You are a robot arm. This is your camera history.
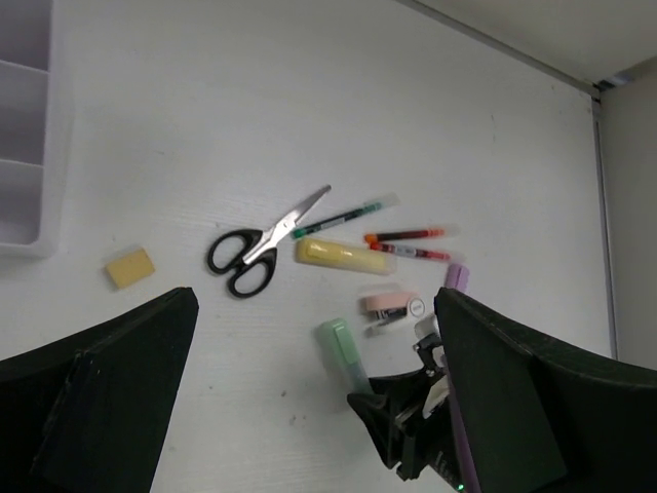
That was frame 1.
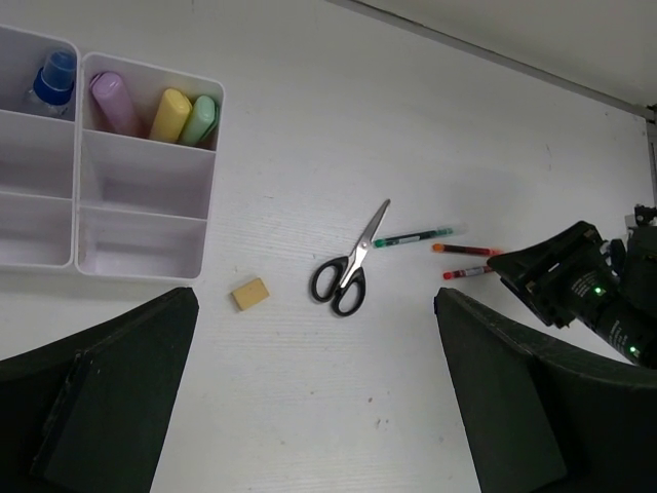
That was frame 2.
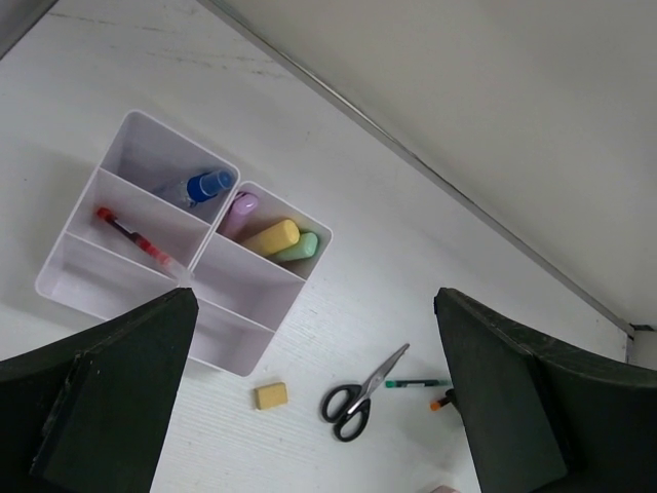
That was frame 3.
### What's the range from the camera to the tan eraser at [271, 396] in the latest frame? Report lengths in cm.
43.7

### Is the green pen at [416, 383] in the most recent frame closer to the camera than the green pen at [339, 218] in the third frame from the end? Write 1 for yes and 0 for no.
0

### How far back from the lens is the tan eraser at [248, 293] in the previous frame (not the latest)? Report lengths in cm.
40.8

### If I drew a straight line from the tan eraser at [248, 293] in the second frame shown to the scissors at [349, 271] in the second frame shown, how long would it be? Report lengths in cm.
11.8

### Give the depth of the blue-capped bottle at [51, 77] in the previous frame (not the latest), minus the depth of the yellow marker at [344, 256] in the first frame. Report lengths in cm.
-14.9

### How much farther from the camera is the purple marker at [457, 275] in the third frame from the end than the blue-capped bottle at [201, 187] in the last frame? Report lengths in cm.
16.2

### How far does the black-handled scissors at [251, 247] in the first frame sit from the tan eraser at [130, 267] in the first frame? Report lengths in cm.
10.8

